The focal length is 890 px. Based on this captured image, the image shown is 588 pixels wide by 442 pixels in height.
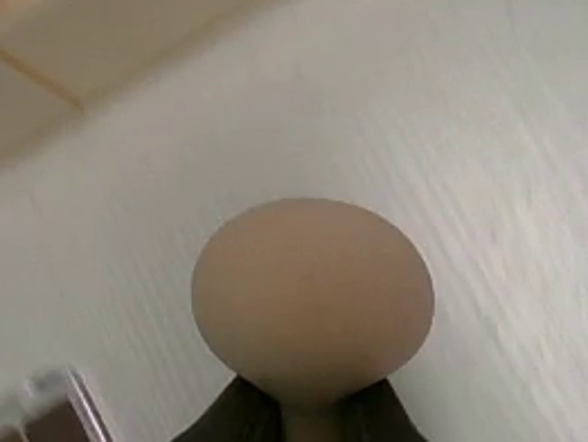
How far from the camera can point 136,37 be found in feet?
0.89

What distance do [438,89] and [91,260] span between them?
125mm

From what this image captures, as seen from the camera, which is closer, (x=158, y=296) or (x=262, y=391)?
(x=262, y=391)

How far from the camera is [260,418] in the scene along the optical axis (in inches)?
4.41

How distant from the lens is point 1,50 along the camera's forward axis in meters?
0.24

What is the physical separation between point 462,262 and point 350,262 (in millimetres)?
149

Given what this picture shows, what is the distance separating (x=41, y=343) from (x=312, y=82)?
0.12m

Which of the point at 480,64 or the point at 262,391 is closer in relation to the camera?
the point at 262,391

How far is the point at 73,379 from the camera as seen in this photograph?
0.943ft

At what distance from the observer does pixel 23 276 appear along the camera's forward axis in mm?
296

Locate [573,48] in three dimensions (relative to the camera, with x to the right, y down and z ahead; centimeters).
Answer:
(8.7, -5.3, 27.2)

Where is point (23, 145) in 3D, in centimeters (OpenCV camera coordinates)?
(-8.8, -2.4, 29.8)

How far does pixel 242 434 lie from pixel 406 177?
0.18 metres

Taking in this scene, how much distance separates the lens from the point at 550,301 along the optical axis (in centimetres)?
26.2

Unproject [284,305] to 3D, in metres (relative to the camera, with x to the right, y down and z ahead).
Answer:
(-0.001, 0.012, 0.123)

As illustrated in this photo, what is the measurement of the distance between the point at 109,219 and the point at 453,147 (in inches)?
4.48

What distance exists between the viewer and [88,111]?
300mm

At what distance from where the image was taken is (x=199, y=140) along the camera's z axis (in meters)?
0.29

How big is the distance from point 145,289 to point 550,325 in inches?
5.05

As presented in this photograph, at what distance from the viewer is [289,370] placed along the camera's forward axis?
12.1 centimetres
